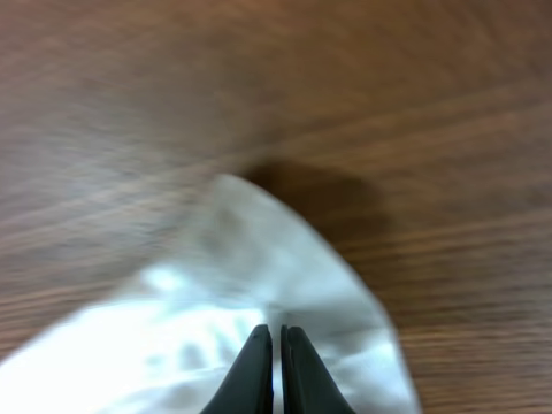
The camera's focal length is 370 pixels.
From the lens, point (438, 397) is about 9.7 centimeters away.
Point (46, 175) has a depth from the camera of 11.2 centimeters.
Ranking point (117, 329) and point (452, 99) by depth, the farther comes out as point (117, 329).
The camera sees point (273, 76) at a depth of 8.9 centimeters.
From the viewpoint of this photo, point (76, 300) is 12.0 centimeters away.
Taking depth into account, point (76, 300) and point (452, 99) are 12.2 centimeters apart.
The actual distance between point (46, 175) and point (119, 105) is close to 3.4 centimeters.
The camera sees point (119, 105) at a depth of 10.1 centimeters.
